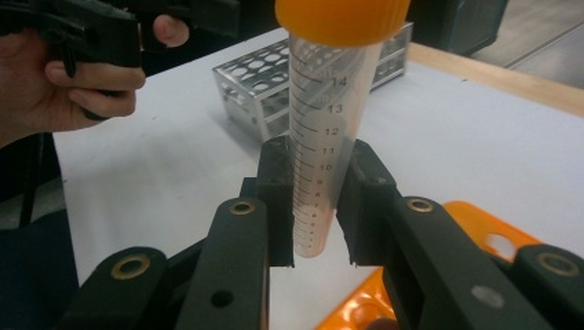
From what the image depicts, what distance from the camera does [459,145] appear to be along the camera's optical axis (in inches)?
12.41

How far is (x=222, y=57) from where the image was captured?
0.564 m

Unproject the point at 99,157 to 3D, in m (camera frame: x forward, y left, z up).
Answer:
(0.379, 0.245, 0.009)

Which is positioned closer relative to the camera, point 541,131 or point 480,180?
point 480,180

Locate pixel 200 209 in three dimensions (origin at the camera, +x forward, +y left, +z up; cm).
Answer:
(29.5, 9.0, -4.5)

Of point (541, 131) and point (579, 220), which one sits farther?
point (541, 131)

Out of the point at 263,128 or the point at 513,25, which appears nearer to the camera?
the point at 263,128

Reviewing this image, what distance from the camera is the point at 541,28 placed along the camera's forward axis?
81.09 inches

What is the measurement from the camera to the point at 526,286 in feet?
0.187

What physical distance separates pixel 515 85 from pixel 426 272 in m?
0.481

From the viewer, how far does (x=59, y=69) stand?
210 millimetres

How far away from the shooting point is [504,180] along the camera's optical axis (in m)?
0.274

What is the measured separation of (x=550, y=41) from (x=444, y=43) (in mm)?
1022

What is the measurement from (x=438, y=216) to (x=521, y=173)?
27.6 centimetres

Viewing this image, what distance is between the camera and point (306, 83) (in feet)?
0.205

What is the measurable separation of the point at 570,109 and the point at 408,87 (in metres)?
0.192

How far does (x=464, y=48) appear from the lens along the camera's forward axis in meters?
1.665
